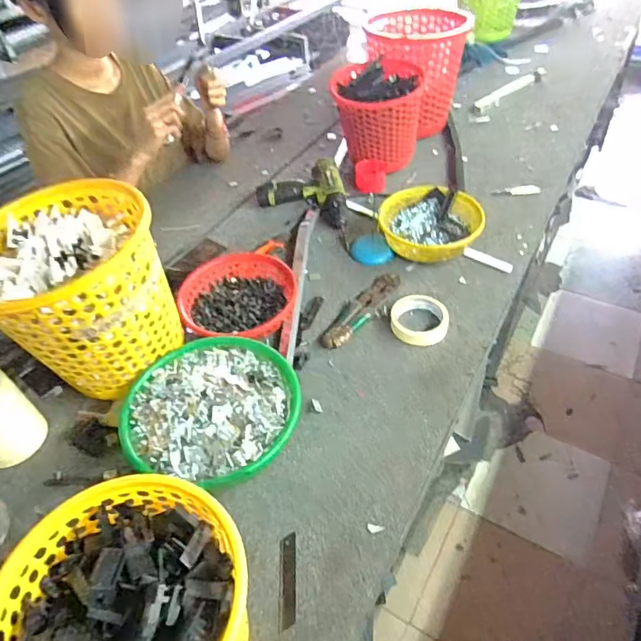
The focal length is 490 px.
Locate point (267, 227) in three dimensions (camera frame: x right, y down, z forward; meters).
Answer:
(-0.110, -0.194, 1.022)

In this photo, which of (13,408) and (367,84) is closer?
(13,408)

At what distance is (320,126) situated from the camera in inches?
51.27

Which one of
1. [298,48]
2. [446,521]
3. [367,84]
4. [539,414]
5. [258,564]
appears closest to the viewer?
[258,564]

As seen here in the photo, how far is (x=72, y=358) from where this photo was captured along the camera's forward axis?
646 millimetres

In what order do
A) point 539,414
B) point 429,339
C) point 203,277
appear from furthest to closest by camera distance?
point 539,414 > point 203,277 > point 429,339

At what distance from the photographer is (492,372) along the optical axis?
1785 mm

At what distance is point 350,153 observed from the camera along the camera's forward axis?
1119 mm

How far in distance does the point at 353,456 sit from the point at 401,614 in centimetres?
98.3

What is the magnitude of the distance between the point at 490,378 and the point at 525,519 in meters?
0.50

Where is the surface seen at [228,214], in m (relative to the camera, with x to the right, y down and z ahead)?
(-0.196, -0.227, 1.058)

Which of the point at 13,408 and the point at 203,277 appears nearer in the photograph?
the point at 13,408

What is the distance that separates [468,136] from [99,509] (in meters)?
1.12

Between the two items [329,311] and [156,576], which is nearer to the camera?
[156,576]

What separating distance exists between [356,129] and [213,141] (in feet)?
1.07

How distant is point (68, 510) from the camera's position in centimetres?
44.7

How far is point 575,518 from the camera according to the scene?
1.63 metres

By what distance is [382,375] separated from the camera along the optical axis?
742 millimetres

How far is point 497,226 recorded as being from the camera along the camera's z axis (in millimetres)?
971

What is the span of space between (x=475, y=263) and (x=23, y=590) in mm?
793

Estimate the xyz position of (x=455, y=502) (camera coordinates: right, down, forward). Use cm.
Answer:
(43.4, 58.4, 155.4)

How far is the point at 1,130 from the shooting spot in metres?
1.87

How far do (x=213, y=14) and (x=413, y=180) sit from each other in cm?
186.1
